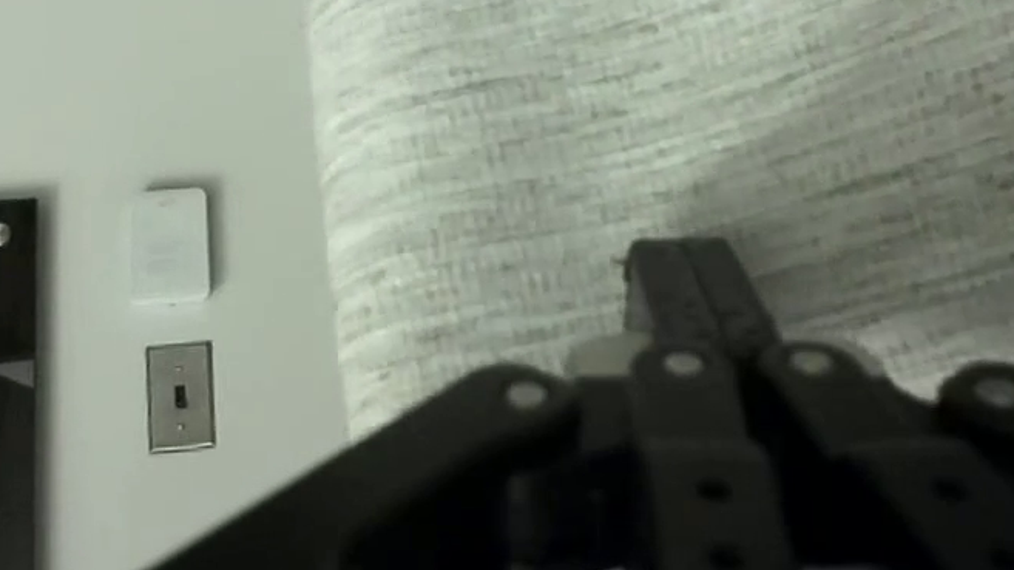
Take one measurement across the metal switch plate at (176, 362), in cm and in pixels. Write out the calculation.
Real size ≈ 11.4 cm
Edge pixels: (177, 345), (183, 449)
Apparent size = √((183 − 177)² + (449 − 345)²) = 104 px
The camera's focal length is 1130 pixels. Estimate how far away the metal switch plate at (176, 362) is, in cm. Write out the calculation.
Distance = focal length × real size / apparent size = 1130 × 11.4 / 104 = 123.9 cm
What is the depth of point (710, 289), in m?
0.15
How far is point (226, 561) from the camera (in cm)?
9.6
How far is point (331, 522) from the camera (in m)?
0.10
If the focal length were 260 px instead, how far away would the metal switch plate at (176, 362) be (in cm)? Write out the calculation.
Distance = focal length × real size / apparent size = 260 × 11.4 / 104 = 28.5 cm
